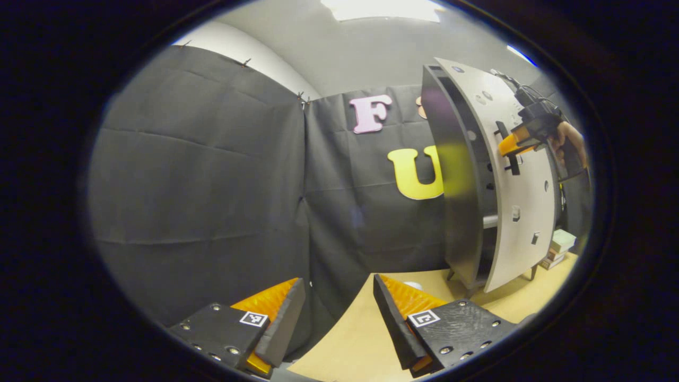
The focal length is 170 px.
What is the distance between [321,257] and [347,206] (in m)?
0.411

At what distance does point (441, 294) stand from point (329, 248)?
0.713 meters

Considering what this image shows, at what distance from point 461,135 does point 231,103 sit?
1.012m

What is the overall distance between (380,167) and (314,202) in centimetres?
46.3

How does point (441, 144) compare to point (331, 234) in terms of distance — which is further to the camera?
point (331, 234)

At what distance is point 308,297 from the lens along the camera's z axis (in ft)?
2.862

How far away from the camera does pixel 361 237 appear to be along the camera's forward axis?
96.1 cm

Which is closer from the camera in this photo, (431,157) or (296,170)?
(431,157)

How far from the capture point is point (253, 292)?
0.575m

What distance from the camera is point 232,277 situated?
1.698 ft

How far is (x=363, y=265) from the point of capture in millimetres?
959

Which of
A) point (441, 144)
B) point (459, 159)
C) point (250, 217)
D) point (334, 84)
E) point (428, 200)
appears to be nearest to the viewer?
point (459, 159)

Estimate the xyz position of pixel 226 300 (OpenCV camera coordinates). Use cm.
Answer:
(-45.8, 49.4, 44.4)

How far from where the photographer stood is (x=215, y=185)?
1.837 ft

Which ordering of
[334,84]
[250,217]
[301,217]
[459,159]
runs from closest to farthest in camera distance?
[459,159], [250,217], [301,217], [334,84]

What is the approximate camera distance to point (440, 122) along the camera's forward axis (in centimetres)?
52.8

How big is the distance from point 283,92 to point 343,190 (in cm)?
94.1

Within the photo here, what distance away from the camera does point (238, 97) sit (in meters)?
0.672

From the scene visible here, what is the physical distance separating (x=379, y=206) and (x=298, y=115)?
0.935 m

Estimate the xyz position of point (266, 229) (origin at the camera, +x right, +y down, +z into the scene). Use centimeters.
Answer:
(-34.6, 19.5, 74.4)

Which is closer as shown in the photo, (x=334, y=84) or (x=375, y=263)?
(x=375, y=263)

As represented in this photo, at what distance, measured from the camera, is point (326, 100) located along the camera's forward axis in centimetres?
117.7

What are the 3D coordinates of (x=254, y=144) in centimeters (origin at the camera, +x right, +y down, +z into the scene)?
(-43.4, -29.1, 76.8)
